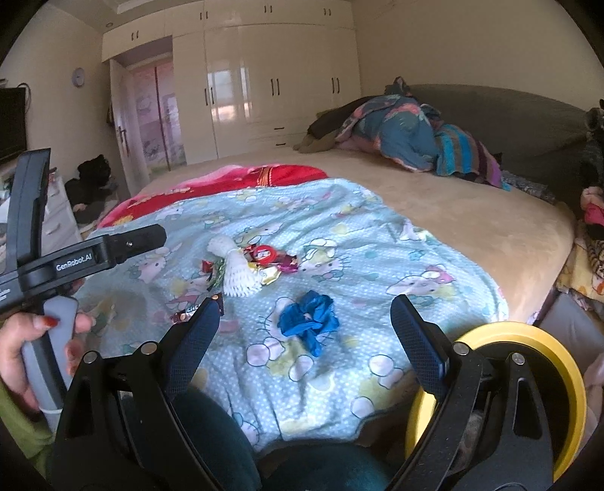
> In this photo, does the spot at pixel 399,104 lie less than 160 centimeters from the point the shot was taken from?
Yes.
